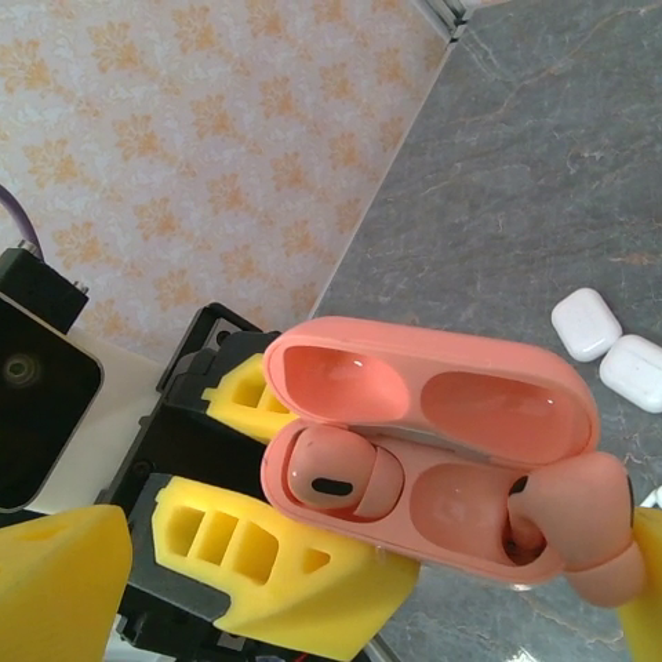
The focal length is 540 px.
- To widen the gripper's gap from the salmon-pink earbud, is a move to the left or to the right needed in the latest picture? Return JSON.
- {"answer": "left"}
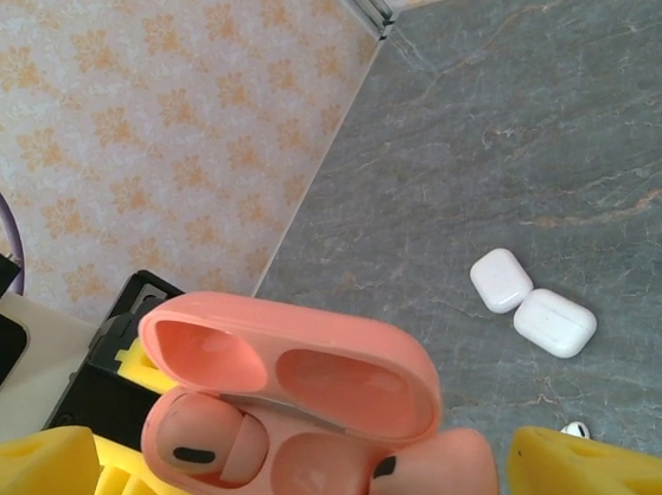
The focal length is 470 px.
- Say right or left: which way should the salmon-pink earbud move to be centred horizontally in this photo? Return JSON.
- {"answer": "right"}
